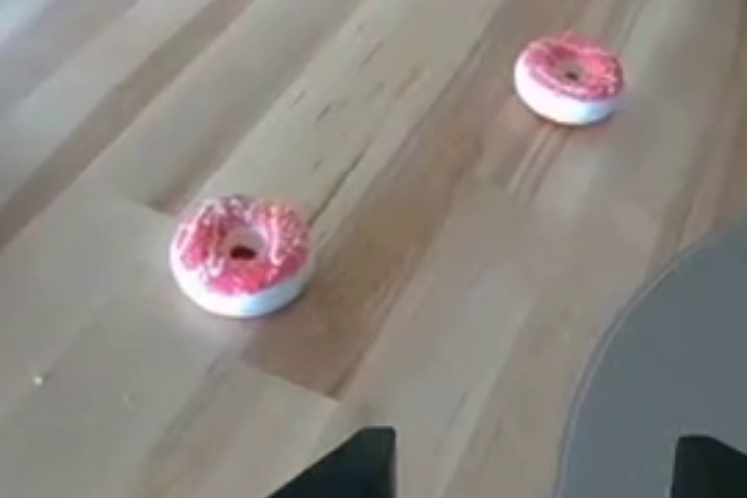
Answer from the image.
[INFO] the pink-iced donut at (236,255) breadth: 4.9 cm
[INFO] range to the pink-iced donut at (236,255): 33.1 cm
